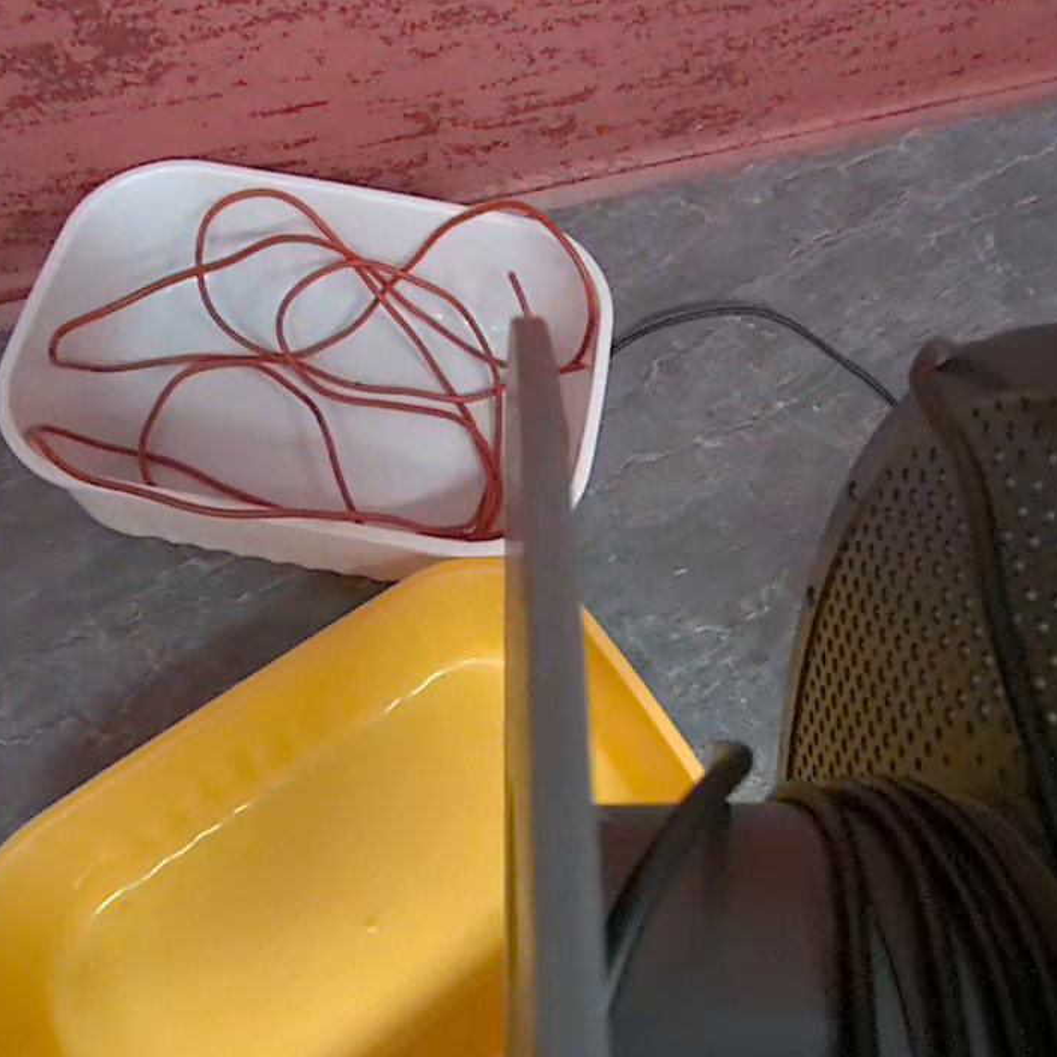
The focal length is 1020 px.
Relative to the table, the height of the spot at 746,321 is 0 mm.
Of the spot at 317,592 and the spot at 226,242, the spot at 226,242 is higher.
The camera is 417 mm above the table.
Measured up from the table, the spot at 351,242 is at 44 mm.
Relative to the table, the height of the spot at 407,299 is 24 mm.
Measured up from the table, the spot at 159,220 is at 55 mm.
